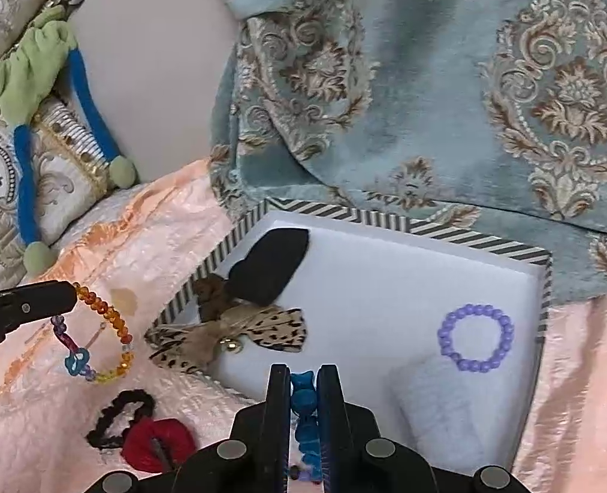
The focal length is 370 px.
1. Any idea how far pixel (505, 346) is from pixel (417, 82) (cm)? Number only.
28.2
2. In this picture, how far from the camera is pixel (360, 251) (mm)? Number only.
392
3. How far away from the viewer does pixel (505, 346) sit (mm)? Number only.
266
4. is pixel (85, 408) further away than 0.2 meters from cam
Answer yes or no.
yes
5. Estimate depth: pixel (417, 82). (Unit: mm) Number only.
365
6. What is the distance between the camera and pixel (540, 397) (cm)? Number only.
23.0
